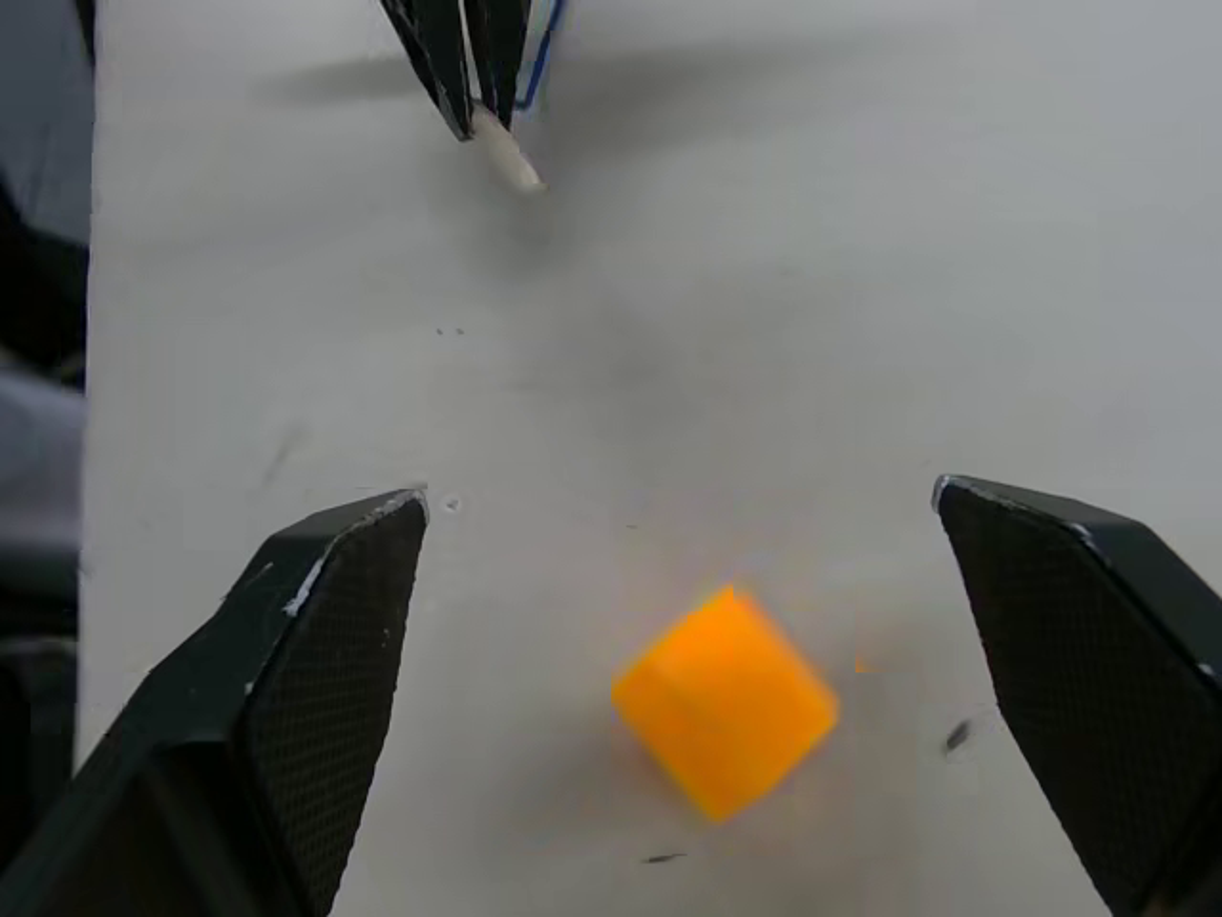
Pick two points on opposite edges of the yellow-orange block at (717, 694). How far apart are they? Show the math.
Real size ≈ 2.8 cm
Opposite edges: (666, 635), (785, 772)
Size in pixels = √((785 - 666)² + (772 - 635)²) = 181 px
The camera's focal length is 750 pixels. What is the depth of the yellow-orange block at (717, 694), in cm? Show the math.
Depth = focal length · real size / size in pixels = 750 · 2.8 / 181 = 11.6 cm
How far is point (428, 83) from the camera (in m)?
0.146
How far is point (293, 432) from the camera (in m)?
0.170
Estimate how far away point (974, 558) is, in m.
0.095
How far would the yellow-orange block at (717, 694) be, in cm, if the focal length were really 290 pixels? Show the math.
Depth = focal length · real size / size in pixels = 290 · 2.8 / 181 = 4.5 cm
